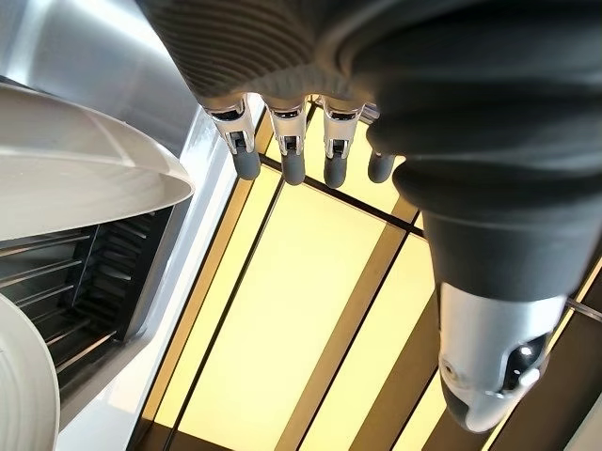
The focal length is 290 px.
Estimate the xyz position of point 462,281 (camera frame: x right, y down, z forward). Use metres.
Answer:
(0.035, 0.009, 0.067)

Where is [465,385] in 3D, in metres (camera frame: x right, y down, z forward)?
(0.042, 0.038, 0.078)

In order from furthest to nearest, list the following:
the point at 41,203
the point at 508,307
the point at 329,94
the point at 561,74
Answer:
the point at 41,203
the point at 329,94
the point at 508,307
the point at 561,74

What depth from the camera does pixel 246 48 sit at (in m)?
0.07

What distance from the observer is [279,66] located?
0.08 meters

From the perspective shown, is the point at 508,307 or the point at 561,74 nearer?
the point at 561,74

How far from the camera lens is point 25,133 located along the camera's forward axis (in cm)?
9.0

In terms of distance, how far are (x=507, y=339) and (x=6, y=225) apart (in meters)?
0.30

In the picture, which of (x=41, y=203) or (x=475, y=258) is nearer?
(x=475, y=258)

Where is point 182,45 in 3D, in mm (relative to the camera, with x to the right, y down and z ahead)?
(-32, -51, 76)

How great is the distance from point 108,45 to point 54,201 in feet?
0.51

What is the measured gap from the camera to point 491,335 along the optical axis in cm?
6.7

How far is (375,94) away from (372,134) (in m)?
0.01

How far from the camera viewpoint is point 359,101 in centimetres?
9.1

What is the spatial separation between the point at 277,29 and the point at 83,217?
0.26 m

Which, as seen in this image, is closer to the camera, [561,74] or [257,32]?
[561,74]

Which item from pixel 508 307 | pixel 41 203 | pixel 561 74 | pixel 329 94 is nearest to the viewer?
pixel 561 74

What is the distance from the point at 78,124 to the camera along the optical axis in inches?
4.36

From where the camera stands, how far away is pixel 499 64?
0.04 m

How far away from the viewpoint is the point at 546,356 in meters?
0.07

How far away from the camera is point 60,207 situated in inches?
9.01

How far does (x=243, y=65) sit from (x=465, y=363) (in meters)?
0.10

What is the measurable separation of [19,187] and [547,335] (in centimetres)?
28.4
